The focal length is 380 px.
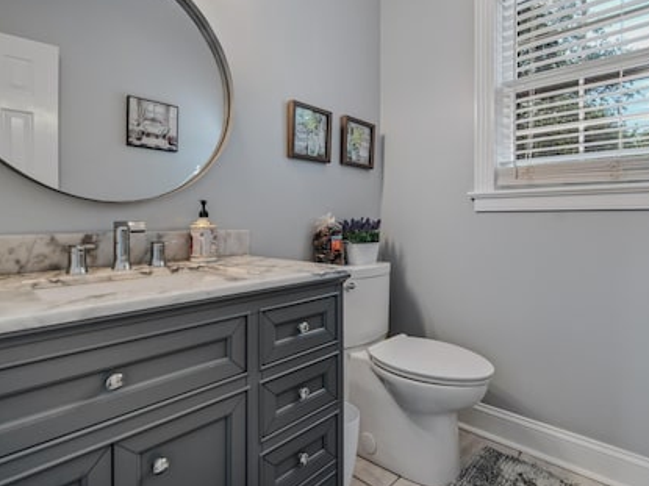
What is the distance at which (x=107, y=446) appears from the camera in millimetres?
707

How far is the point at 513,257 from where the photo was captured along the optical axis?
1695 mm

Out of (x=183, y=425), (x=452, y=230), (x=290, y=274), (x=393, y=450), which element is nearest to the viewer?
(x=183, y=425)

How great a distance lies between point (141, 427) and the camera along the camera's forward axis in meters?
0.74

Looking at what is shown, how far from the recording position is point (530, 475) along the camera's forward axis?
5.00ft

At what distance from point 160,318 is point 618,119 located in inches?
69.7

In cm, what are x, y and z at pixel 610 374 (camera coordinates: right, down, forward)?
(115, 52, 146)

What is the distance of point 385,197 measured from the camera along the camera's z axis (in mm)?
2171

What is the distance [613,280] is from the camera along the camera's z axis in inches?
56.5

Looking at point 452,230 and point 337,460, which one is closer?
point 337,460

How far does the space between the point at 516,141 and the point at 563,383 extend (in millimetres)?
1106

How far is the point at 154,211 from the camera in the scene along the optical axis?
51.3 inches

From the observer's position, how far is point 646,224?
135 centimetres

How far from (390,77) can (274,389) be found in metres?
1.83

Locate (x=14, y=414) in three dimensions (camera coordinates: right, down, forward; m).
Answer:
(-0.47, 0.26, 0.62)

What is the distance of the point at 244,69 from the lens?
1.52 metres

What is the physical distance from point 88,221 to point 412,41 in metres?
1.80

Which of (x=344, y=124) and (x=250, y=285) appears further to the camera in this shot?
(x=344, y=124)

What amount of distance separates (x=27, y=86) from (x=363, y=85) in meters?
1.50

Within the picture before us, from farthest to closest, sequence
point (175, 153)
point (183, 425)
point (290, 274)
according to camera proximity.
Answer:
point (175, 153), point (290, 274), point (183, 425)

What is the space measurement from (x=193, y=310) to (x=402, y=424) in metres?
1.12

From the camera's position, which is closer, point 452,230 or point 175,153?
point 175,153

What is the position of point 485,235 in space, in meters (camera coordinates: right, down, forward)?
(0.79, -0.04, 1.78)
